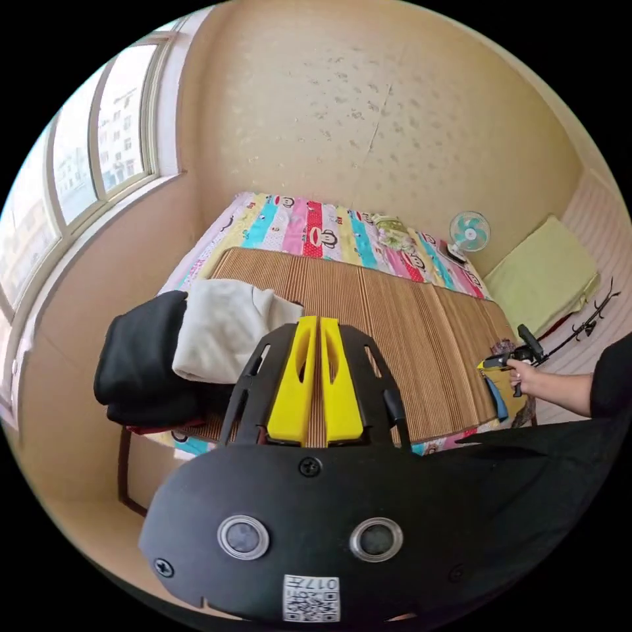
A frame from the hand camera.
- Tell me the distance between the camera and the surface at (x=478, y=350). I need it in inches. Digits only.
= 31.9
- farther from camera: the surface at (x=270, y=165) or the surface at (x=441, y=222)?
= surface at (x=441, y=222)
- Please tell me the depth of the woven mat seen at (x=395, y=322) as seen from the camera. I need it in inches. Digits only. Answer can't see it if you can't see it.
= 31.6
